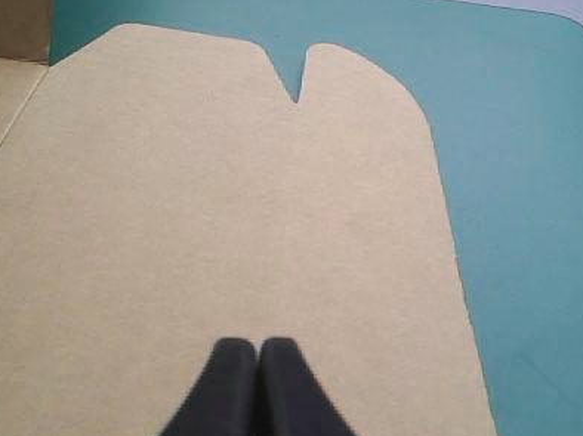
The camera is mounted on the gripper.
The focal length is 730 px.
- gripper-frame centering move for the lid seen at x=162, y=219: 5.1 cm left, 8.5 cm down
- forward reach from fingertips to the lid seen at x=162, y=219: 28.1 cm
